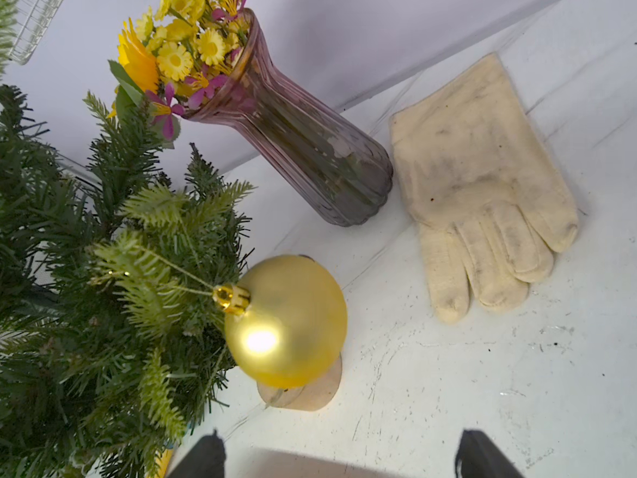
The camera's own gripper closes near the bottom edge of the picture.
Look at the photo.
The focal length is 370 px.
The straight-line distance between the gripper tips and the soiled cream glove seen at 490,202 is 28.5cm.
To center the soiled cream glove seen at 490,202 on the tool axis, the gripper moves 13.6cm right and 2.7cm down.
